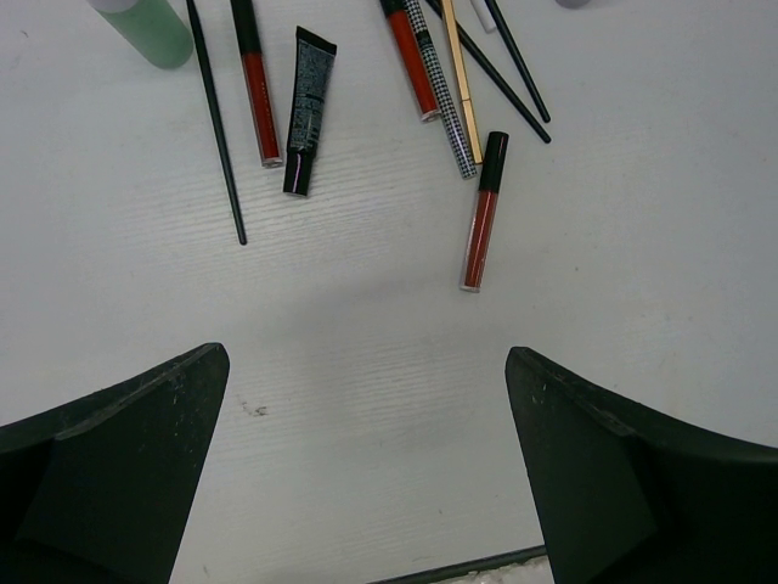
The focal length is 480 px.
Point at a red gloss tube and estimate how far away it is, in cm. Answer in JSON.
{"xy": [484, 213], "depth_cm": 30.4}
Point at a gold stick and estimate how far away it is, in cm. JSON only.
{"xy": [452, 24], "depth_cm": 29.0}
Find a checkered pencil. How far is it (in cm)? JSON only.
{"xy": [457, 139], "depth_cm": 29.9}
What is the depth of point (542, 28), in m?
0.30
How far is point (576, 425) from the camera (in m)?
0.10
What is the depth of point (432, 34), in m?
0.30
